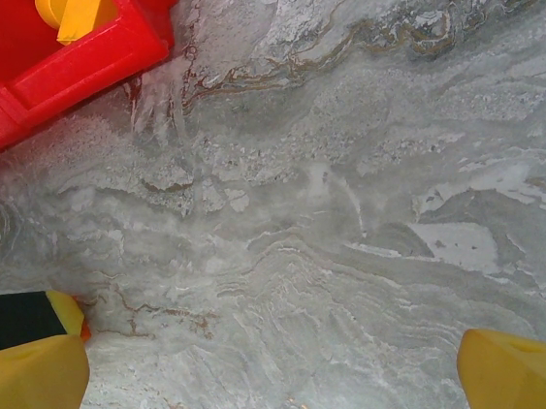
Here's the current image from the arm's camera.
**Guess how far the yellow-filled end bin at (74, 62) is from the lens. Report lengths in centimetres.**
21.8

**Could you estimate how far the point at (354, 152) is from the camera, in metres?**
0.184

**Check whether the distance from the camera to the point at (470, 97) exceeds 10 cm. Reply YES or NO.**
YES.

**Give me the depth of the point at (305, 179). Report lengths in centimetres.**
19.3

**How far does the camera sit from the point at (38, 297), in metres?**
0.201

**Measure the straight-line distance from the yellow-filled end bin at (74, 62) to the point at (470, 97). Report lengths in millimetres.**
212

